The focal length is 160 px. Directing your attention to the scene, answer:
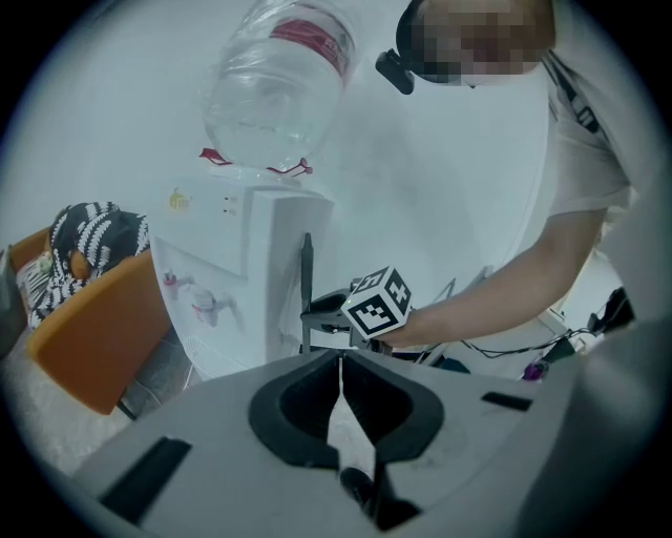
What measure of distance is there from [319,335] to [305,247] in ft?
2.287

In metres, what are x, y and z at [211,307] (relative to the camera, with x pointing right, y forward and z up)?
(-0.179, 0.187, -0.053)

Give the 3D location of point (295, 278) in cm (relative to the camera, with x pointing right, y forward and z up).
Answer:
(-7.5, 26.9, -1.6)

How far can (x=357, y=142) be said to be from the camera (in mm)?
435

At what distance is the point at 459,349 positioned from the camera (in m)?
0.782

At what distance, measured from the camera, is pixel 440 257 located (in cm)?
64.3

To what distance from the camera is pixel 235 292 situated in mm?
215

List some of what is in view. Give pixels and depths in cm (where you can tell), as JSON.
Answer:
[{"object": "orange seat", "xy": [93, 331]}, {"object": "water bottle", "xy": [279, 85]}, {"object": "dark handle", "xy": [306, 277], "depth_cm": 27.2}, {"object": "dispenser", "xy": [253, 273], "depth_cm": 16.9}]

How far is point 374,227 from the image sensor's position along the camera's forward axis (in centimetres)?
57.2

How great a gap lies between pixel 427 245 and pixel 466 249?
0.231 m

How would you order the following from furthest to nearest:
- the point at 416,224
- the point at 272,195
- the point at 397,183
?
1. the point at 416,224
2. the point at 397,183
3. the point at 272,195

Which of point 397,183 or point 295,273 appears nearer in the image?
point 295,273

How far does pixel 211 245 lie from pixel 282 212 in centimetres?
9.9

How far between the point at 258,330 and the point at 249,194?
0.184 meters

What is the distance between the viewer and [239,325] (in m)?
0.252

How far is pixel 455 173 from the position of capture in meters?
0.483

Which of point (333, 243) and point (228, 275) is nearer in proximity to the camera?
point (228, 275)

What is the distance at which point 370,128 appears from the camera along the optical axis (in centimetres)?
41.5
